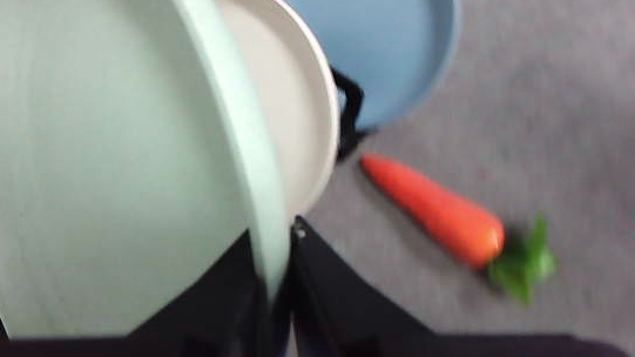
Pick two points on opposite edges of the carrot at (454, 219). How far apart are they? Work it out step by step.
Physical span: about 13.1 cm
Edge pixels: (379, 156), (498, 255)
Span in the image = sqrt((498 - 379)^2 + (255 - 156)^2) = 155 px
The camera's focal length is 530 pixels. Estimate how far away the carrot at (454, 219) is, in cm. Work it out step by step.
Distance = focal length * physical span / span in the image = 530 * 13.1 / 155 = 44.8 cm
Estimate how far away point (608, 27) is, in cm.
63.9
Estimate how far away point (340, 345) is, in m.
0.07
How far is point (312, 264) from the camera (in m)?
0.10
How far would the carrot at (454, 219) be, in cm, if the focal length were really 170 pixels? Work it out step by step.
Distance = focal length * physical span / span in the image = 170 * 13.1 / 155 = 14.4 cm
